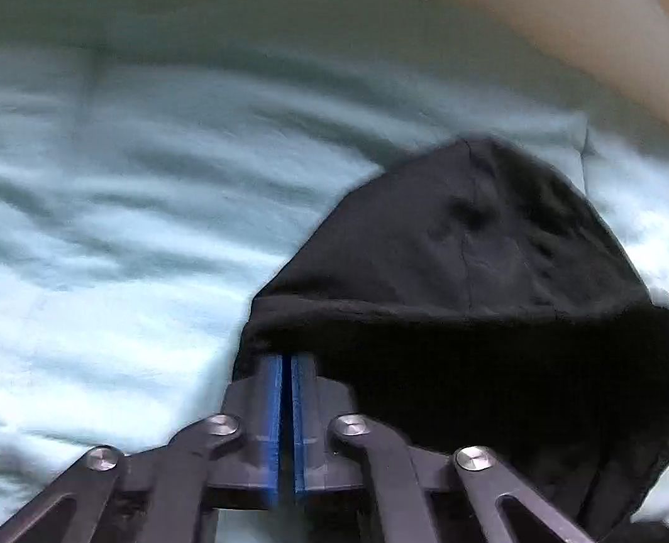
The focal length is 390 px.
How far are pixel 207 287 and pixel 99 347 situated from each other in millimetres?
47

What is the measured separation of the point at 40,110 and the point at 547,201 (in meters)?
0.275

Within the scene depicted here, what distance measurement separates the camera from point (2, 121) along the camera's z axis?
125 mm

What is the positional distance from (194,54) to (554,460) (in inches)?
11.08

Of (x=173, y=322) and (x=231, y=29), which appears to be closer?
(x=173, y=322)

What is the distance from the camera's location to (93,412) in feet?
0.348

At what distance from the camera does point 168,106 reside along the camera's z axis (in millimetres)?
162

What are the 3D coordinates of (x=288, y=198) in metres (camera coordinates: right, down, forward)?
(-0.020, -0.032, 0.168)

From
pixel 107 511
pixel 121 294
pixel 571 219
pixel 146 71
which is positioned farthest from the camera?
pixel 571 219

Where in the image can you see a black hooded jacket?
[475, 295]

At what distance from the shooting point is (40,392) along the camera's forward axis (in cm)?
10.0

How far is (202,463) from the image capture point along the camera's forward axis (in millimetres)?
65

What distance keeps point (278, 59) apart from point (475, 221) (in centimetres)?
13.4

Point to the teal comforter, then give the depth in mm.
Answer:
[47,207], 127 mm

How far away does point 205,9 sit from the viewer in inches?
7.14

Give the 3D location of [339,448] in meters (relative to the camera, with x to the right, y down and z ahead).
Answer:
(0.002, 0.037, 0.076)

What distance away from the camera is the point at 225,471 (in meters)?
0.068

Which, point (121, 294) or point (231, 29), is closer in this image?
point (121, 294)

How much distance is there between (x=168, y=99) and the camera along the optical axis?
0.163 metres
